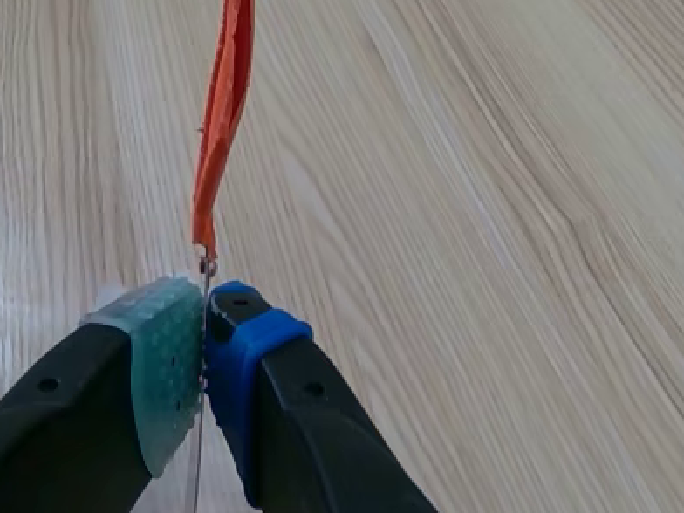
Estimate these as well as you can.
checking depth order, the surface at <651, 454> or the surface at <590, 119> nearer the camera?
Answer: surface at <651, 454>
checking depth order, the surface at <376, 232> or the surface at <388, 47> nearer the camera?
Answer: surface at <376, 232>
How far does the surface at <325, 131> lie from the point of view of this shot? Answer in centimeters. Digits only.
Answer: 34.4
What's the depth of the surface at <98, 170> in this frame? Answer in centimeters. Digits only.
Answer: 33.5
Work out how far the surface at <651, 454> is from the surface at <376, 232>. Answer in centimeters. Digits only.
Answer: 13.7
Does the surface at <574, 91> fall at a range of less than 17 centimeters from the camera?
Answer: no
